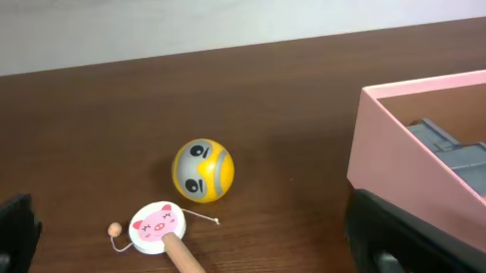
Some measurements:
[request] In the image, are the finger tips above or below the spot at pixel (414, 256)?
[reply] In the image, the finger tips are above the spot at pixel (414, 256).
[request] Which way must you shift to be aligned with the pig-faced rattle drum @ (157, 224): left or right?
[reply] Aligning the TCP with the pig-faced rattle drum @ (157, 224) requires a shift to the left.
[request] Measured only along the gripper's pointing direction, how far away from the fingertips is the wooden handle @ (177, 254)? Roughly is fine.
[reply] For the fingertips to be even with the wooden handle @ (177, 254), the arm must advance 4 inches.
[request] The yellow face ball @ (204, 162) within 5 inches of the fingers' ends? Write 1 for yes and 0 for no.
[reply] 0
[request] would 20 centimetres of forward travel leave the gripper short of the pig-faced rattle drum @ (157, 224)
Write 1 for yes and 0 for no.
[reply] 0
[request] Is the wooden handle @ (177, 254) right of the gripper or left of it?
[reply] With the gripper as reference, the wooden handle @ (177, 254) sits to the left.
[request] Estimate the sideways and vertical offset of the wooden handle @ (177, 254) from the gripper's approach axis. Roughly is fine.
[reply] To line the gripper up with the wooden handle @ (177, 254) in its own frame, it should move 1 inch left and 6 inches down.
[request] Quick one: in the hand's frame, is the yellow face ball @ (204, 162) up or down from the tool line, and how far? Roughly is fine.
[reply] In the gripper's frame, the vertical correction needed to align with the yellow face ball @ (204, 162) is 4 inches down.
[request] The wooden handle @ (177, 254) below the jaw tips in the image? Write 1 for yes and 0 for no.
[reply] 1.
